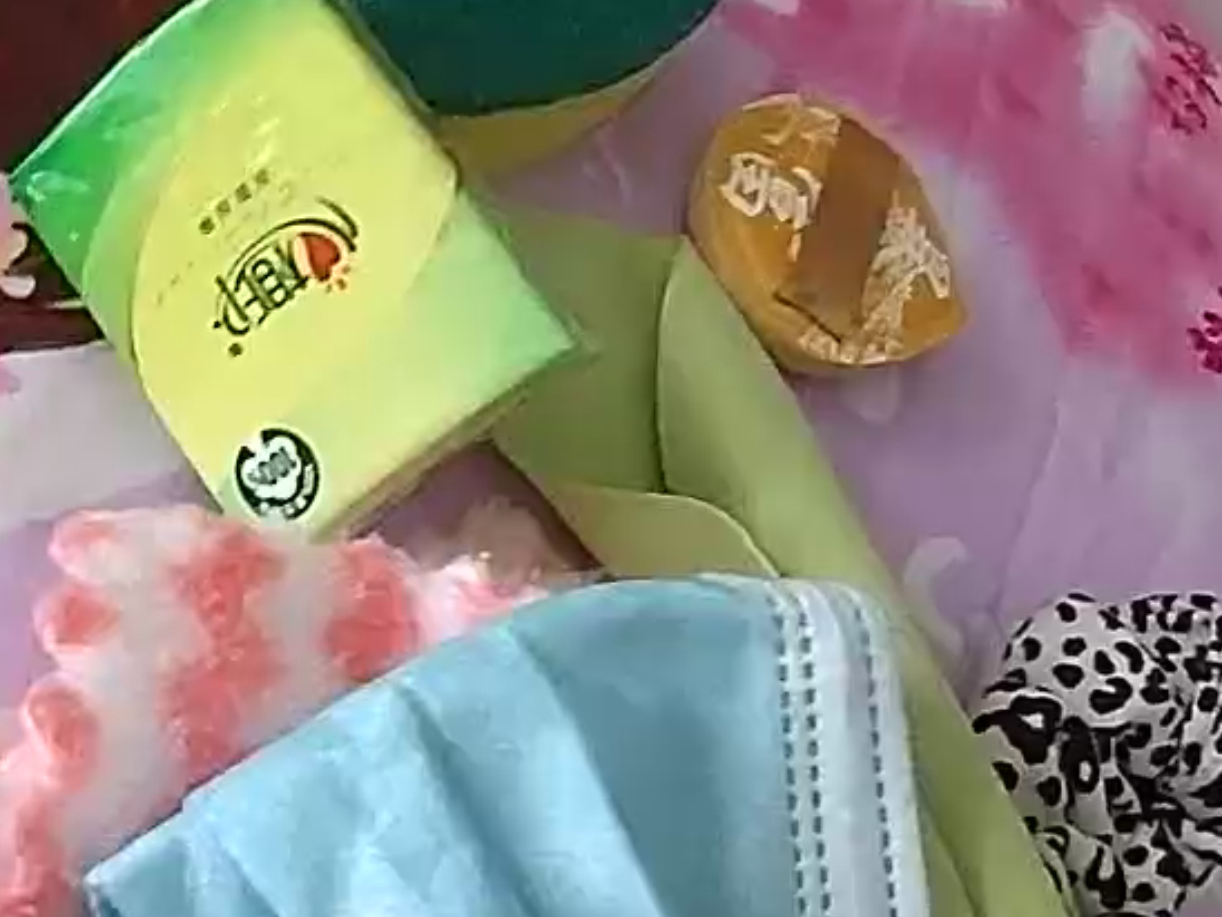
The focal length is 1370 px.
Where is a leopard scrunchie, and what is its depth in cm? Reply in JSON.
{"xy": [1138, 761], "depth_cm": 19.7}
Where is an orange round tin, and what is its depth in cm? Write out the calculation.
Pixel: (823, 224)
Edges: (737, 113), (910, 360)
Span in the image = sqrt((910 - 737)**2 + (360 - 113)**2) = 302 px
Real span ~ 4.9 cm
Distance from the camera = focal length * real span / span in the image = 1370 * 4.9 / 302 = 22.2 cm
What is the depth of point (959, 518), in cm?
23.0
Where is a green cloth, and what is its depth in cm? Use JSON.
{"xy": [757, 514], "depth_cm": 17.8}
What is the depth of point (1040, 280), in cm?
25.3
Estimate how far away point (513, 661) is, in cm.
11.7
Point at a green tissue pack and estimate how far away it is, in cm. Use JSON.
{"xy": [293, 248], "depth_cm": 15.3}
